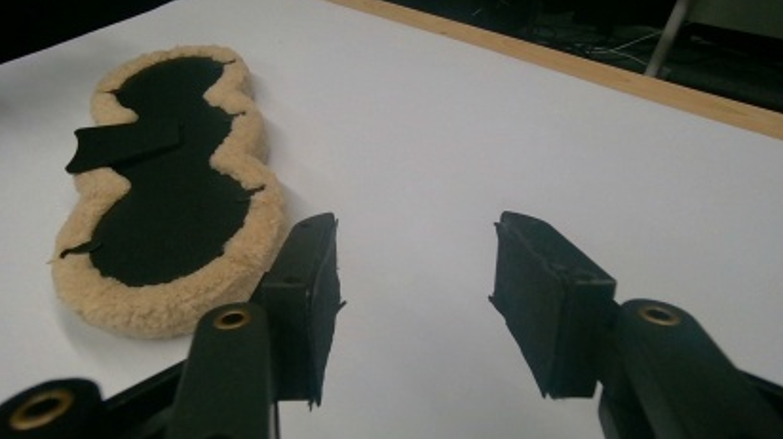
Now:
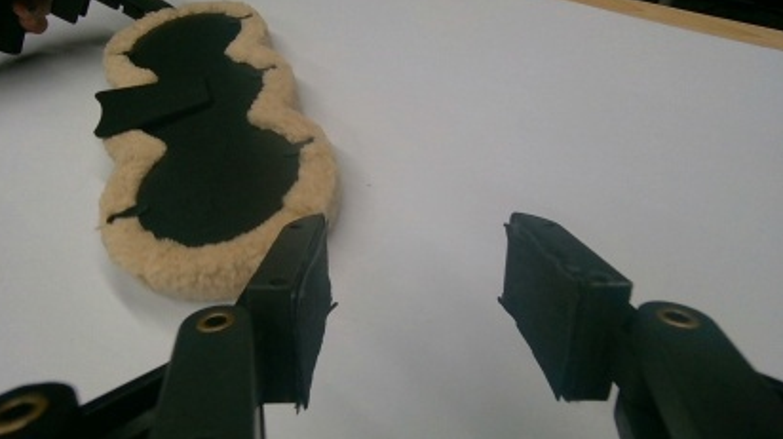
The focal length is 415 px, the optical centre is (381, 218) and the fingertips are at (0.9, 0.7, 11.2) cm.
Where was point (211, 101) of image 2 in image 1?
[181, 143]
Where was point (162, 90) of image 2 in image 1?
[137, 130]
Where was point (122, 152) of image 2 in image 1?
[87, 189]
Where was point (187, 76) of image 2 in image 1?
[163, 118]
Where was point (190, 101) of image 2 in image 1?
[161, 142]
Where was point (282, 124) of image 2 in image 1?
[239, 170]
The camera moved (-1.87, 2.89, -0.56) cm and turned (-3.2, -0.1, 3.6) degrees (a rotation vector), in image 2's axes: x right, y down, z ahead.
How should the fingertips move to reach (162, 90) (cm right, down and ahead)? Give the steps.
Match in image 1: (137, 130)
Lens distortion: small
With the camera's turn undone = (137, 130) rotated by (3.2, 0.1, -3.6) degrees = (129, 121)
Parallax in x = 129 - 162 = -33 px
Pixels from centre = 129 - 381 = -252 px
Depth = (focal length * move right - pixels from centre * move ahead) / parallax = (415 * (-1.87) - (-252) * (-0.56)) / (-33) = (-776.05 - 141.12) / (-33) = -917.17 / (-33) = 27.8 cm
Right of the camera ≈ -14.8 cm
Down from the camera ≈ -8.7 cm
Offset = (right, down, depth) - fingertips = (-14.8, -8.7, 27.8) - (0.9, 0.7, 11.2) = (-15.7, -9.4, 16.6) cm
If I closed now, would that point be between the fingertips? no
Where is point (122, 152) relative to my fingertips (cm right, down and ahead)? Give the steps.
Match in image 1: (87, 189)
Lens distortion: small
With the camera's turn undone = (87, 189) rotated by (3.2, 0.1, -3.6) degrees = (85, 184)
Parallax in x = 85 - 122 = -37 px
Pixels from centre = 85 - 381 = -296 px
Depth = (focal length * move right - pixels from centre * move ahead) / parallax = (415 * (-1.87) - (-296) * (-0.56)) / (-37) = (-776.05 - 165.76) / (-37) = -941.81 / (-37) = 25.5 cm
Right of the camera ≈ -16.1 cm
Down from the camera ≈ -4.0 cm
Offset = (right, down, depth) - fingertips = (-16.1, -4.0, 25.5) - (0.9, 0.7, 11.2) = (-17.0, -4.7, 14.3) cm
If I closed now, would that point be between the fingertips? no
